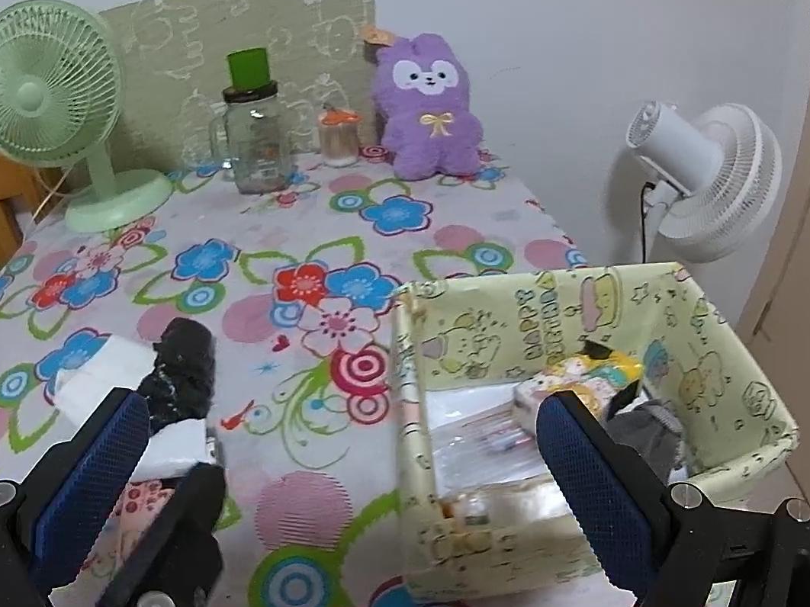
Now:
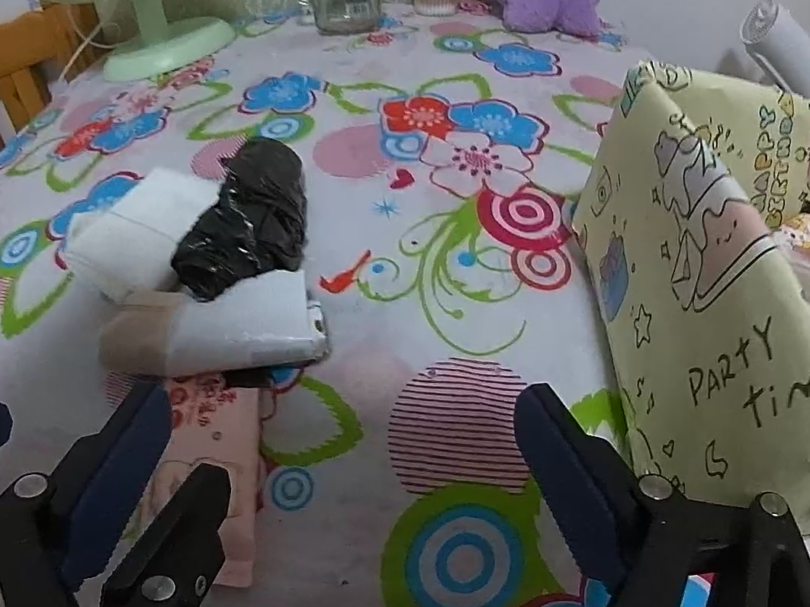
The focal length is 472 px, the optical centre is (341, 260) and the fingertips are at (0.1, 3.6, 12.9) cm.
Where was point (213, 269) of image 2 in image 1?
[151, 417]
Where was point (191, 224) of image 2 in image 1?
[137, 386]
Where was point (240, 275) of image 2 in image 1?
[168, 421]
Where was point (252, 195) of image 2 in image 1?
[173, 369]
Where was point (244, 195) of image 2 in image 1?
[168, 369]
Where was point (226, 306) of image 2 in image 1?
[159, 440]
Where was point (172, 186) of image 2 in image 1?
[123, 354]
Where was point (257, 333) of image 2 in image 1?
[178, 458]
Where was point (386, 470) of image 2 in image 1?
[253, 536]
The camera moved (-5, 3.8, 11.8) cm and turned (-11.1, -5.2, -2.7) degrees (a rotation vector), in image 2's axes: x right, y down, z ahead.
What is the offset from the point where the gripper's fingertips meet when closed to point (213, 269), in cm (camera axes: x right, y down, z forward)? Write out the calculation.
In image 1: (151, 417)
Lens distortion: too large to triangulate
Estimated depth ≈ 19.0 cm
Right of the camera ≈ -5.3 cm
Down from the camera ≈ 0.4 cm
From the fingertips = (right, down, depth) - fingertips = (-5.3, 0.4, 19.0) - (0.1, 3.6, 12.9) = (-5.4, -3.2, 6.1) cm
If I closed now, would that point be between the fingertips? no
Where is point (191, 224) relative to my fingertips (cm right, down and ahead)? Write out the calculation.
In image 1: (137, 386)
Lens distortion: too large to triangulate
Estimated depth ≈ 22.3 cm
Right of the camera ≈ -7.4 cm
Down from the camera ≈ -1.8 cm
From the fingertips = (right, down, depth) - fingertips = (-7.4, -1.8, 22.3) - (0.1, 3.6, 12.9) = (-7.5, -5.4, 9.4) cm
If I closed now, would that point be between the fingertips? no
